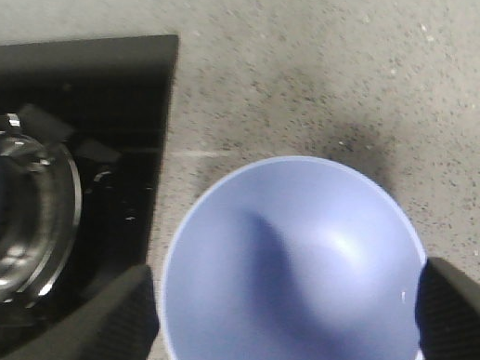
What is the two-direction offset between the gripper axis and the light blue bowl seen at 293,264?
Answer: 0.2in to the right / 4.0in down.
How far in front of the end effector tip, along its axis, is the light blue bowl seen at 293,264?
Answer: 6.9in.
